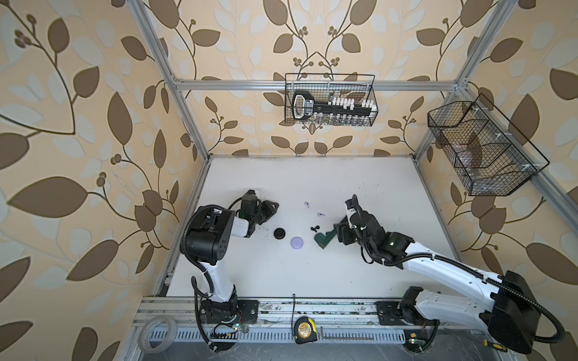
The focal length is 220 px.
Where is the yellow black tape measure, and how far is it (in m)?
(305, 330), 0.690 m
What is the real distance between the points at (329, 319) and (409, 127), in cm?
93.0
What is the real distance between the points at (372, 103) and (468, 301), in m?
0.660
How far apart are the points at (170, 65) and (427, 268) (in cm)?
111.4
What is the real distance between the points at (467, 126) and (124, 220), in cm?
125.8
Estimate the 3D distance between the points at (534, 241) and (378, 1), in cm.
88.6
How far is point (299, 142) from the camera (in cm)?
118.9
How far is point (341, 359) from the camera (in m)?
0.675
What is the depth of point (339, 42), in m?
0.824
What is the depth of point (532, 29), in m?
0.658
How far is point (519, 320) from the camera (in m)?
0.389
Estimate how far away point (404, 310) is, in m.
0.662
